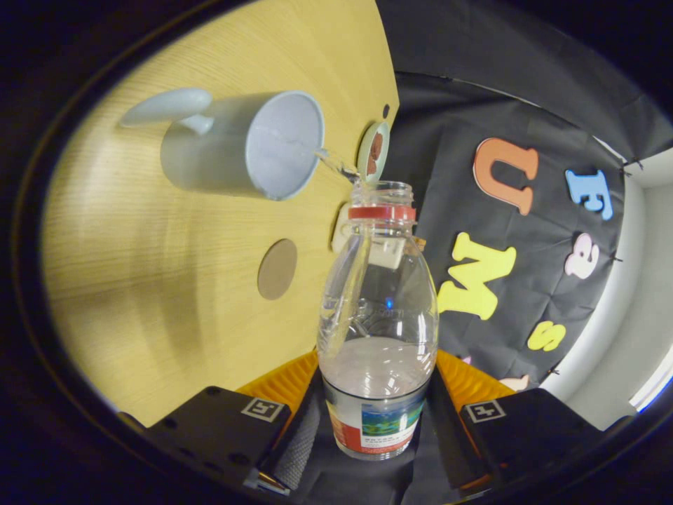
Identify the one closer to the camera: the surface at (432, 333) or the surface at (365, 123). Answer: The surface at (432, 333).
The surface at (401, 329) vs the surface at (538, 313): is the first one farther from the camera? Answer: No.
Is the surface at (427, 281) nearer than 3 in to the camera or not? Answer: No.
